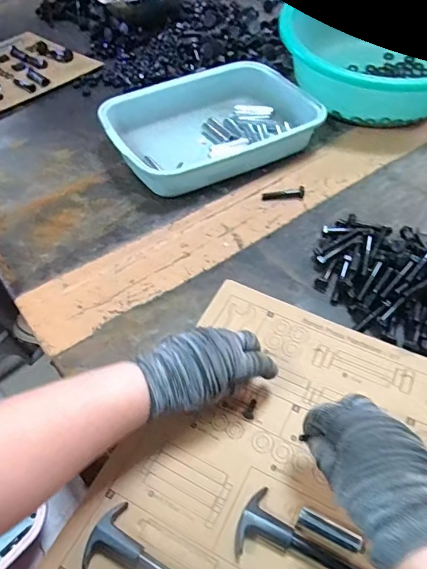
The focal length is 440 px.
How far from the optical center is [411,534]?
0.253 m

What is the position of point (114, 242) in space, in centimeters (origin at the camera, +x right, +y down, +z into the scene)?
(-13.8, -5.7, 60.1)

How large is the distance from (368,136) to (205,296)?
441mm

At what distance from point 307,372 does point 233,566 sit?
19.5 cm

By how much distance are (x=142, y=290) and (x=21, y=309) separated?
0.491 feet

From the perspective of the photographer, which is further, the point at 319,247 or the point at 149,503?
the point at 319,247

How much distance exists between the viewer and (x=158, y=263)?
573 mm

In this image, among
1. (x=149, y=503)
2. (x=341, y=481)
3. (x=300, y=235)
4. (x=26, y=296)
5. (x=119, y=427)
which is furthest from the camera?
(x=300, y=235)

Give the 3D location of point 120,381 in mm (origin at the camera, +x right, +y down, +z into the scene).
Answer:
(-74, 77, 339)

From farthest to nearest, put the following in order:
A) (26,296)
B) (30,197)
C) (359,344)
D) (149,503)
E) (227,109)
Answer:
(227,109), (30,197), (26,296), (359,344), (149,503)

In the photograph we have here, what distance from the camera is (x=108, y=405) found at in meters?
0.319

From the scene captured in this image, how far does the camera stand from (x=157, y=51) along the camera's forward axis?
0.933 metres

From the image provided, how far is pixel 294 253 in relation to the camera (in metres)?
0.585

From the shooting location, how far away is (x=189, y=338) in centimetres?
38.3

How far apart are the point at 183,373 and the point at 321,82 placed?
0.617 meters

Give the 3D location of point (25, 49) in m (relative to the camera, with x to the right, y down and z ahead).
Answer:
(-0.446, -0.553, 1.047)

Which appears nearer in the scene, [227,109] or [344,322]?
[344,322]

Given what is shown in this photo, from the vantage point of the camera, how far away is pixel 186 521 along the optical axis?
0.357 m

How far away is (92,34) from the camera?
1.101m

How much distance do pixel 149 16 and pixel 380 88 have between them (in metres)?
0.564

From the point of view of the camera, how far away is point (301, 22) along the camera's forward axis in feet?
2.813

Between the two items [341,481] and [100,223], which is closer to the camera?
[341,481]

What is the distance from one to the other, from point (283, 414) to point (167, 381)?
0.134m
